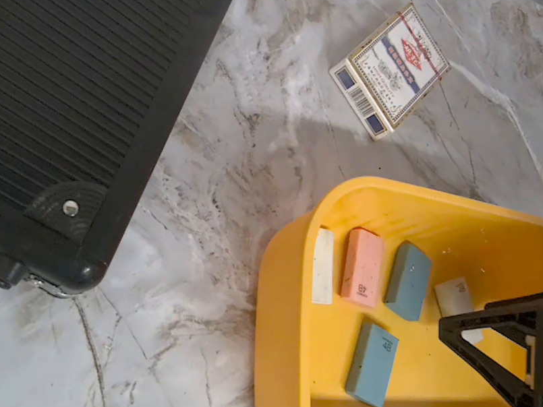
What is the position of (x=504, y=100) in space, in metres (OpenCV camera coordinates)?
(0.195, -0.081, 0.456)

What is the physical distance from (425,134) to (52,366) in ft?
1.034

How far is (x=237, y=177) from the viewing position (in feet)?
0.949

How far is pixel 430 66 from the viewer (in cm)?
37.8

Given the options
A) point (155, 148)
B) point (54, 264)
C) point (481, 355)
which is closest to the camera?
point (54, 264)

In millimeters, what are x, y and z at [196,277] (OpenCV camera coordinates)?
(-45, 41, 260)

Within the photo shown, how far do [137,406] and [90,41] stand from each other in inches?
6.70

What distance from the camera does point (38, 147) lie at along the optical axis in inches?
6.66

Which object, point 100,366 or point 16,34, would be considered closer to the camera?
point 16,34

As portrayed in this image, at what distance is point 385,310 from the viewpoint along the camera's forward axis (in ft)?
1.072

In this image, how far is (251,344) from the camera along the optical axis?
0.888ft

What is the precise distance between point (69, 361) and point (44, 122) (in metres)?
0.113

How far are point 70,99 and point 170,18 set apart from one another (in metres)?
0.064

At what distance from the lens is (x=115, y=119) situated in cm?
18.9

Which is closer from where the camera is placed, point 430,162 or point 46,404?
point 46,404

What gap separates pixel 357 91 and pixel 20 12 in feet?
0.753

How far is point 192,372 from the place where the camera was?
0.808ft

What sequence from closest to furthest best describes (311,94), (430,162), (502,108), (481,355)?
(481,355) → (311,94) → (430,162) → (502,108)

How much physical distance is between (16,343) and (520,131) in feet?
1.449

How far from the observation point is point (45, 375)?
204 millimetres

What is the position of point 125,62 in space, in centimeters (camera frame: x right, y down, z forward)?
(-6.5, -5.8, 19.7)

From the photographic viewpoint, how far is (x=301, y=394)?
0.206 m
